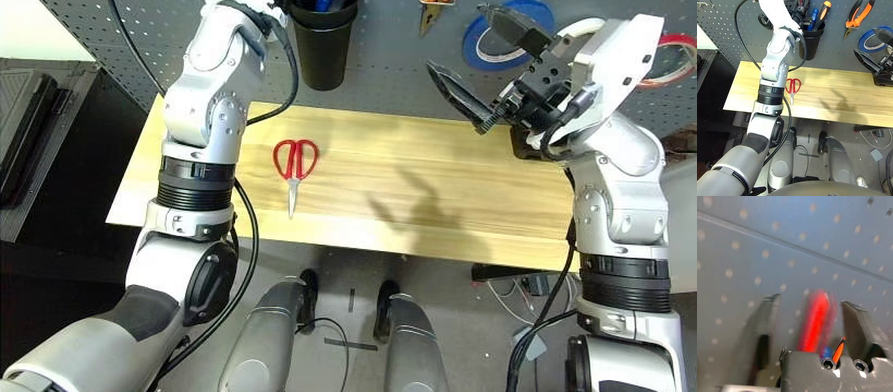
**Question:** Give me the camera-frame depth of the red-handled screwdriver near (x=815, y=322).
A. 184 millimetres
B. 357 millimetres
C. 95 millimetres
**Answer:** A.

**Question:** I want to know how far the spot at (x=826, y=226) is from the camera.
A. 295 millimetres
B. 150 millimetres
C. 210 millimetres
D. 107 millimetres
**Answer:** B.

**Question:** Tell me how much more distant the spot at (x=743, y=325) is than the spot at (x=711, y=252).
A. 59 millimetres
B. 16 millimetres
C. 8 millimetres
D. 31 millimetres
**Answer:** D.

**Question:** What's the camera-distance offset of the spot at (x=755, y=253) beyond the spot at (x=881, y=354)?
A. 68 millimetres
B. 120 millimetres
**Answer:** A.

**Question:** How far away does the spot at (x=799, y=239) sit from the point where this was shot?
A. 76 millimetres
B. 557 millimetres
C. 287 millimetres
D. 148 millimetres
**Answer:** D.

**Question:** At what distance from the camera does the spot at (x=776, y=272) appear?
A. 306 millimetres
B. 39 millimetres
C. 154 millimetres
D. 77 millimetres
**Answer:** C.

